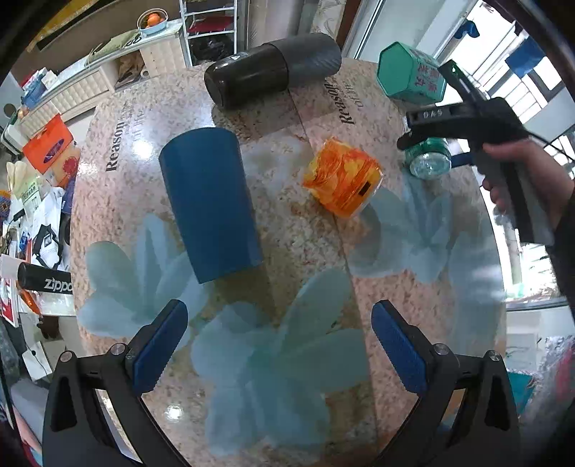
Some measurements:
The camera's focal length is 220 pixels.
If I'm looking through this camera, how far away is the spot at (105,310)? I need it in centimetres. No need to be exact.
17
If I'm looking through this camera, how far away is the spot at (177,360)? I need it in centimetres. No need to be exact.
17
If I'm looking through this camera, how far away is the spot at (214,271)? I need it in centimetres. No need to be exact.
15
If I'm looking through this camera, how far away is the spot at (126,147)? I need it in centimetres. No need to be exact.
21
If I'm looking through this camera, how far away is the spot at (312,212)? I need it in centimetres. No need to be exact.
22
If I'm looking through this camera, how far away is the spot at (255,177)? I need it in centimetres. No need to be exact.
22
